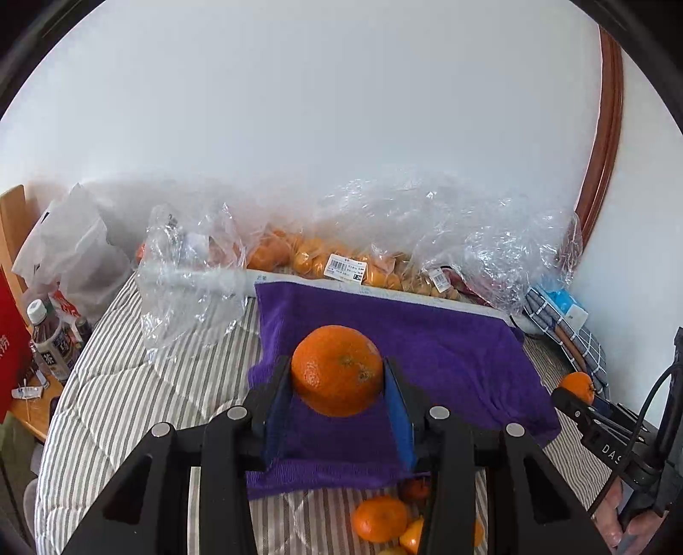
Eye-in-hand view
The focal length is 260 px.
**Question:** From the camera, how far is the point at [239, 301]?
A) 14.4 centimetres
B) 24.0 centimetres
**Answer:** B) 24.0 centimetres

**Question:** Would you say the point at [306, 284] is behind the point at [476, 259], depth-wise, from the camera's view?
A) Yes
B) No
**Answer:** B) No

**Question:** What's the depth to the point at [345, 392]?
A) 44.3 centimetres
B) 9.9 centimetres
C) 21.0 centimetres
**Answer:** B) 9.9 centimetres

**Question:** Would the point at [392, 270] be more than 20 centimetres from the camera in this shot?
A) Yes
B) No
**Answer:** A) Yes

**Question:** Depth reading at the point at [493, 145]?
A) 61.7 centimetres
B) 37.8 centimetres
**Answer:** B) 37.8 centimetres

**Question:** I want to know how far the point at [184, 153] is from the camera.
A) 33.2 centimetres
B) 46.6 centimetres
C) 65.3 centimetres
**Answer:** A) 33.2 centimetres

**Question:** Distance from the point at [345, 392] to the point at [476, 259]?
A) 40.6 centimetres
B) 10.7 centimetres
C) 20.9 centimetres
D) 79.0 centimetres
**Answer:** A) 40.6 centimetres

